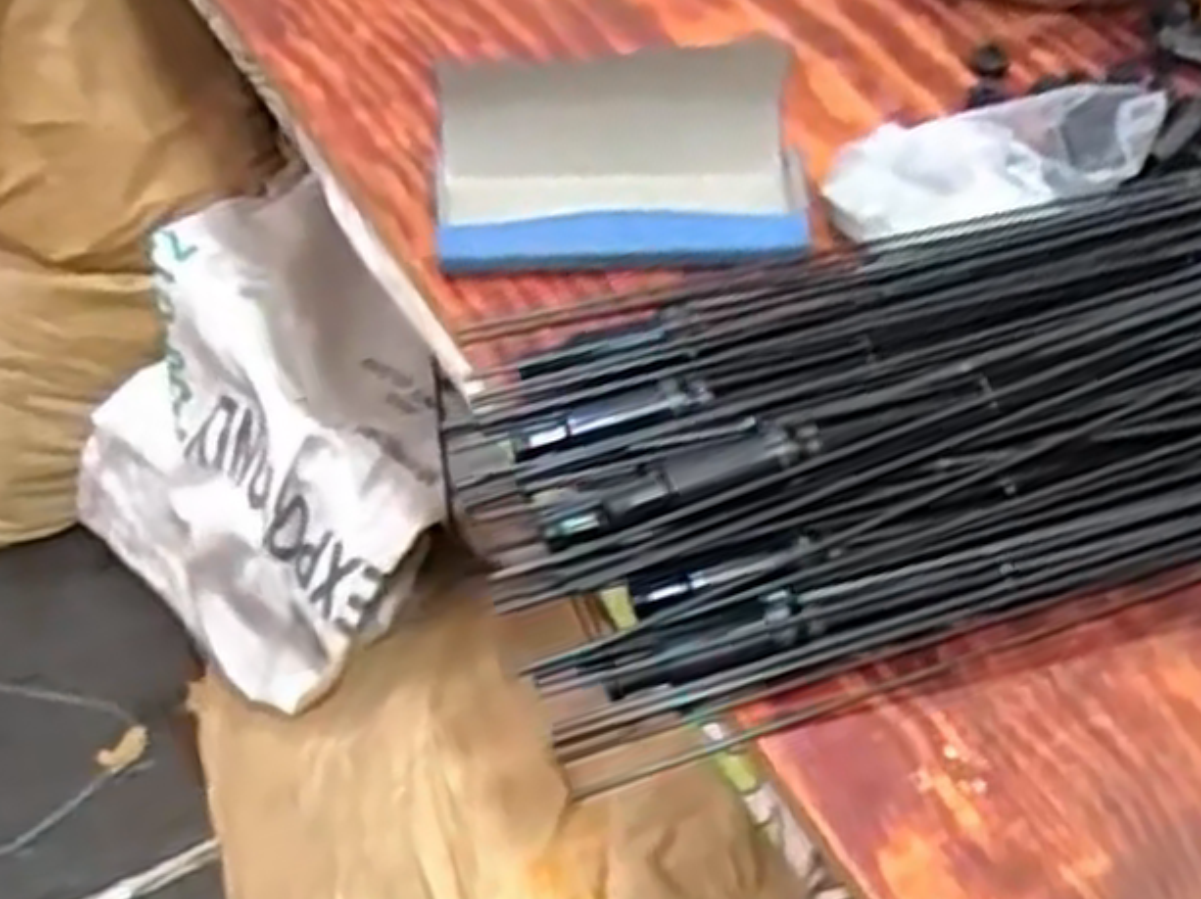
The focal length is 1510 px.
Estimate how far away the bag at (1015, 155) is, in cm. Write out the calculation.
Endpoints: (822, 198), (1164, 125)
Actual size ≈ 14.4 cm
Apparent size = √((1164 − 822)² + (198 − 125)²) = 350 px
Depth = focal length × actual size ÷ apparent size = 1510 × 14.4 ÷ 350 = 62.1 cm
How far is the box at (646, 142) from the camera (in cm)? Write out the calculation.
Endpoints: (435, 187), (795, 156)
Actual size ≈ 16.1 cm
Apparent size = √((795 − 435)² + (187 − 156)²) = 361 px
Depth = focal length × actual size ÷ apparent size = 1510 × 16.1 ÷ 361 = 67.3 cm
